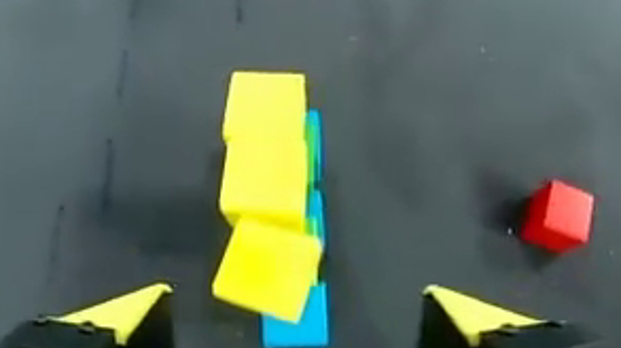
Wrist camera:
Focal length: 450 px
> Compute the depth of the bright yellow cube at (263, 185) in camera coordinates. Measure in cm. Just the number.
16.4
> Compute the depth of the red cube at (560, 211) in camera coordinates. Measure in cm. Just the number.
21.4
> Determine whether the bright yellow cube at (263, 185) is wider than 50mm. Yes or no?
no
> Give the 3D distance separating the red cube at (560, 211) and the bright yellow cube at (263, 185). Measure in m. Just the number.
0.168
